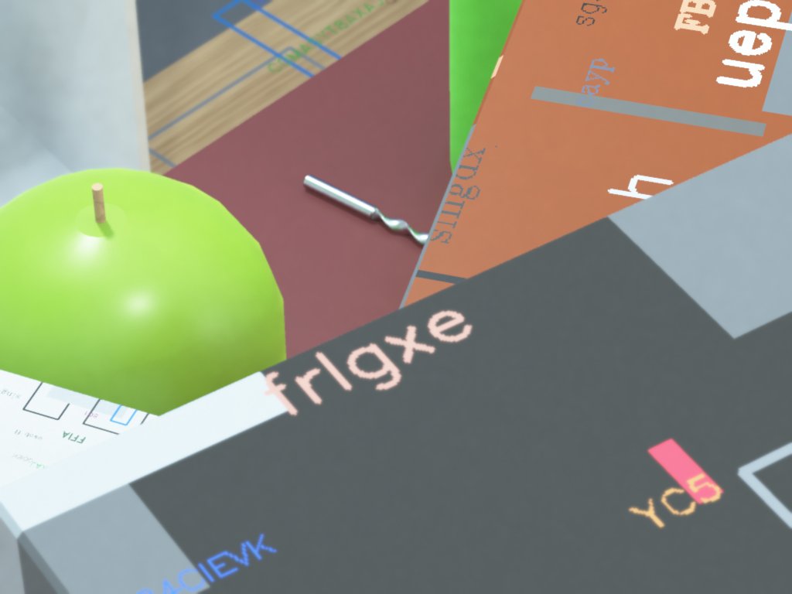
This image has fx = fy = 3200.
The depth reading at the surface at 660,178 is 536 millimetres.
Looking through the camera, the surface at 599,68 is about 557 millimetres away.
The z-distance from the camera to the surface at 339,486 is 349 millimetres.
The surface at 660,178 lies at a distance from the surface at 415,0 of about 1568 millimetres.
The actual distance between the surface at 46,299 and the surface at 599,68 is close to 208 millimetres.
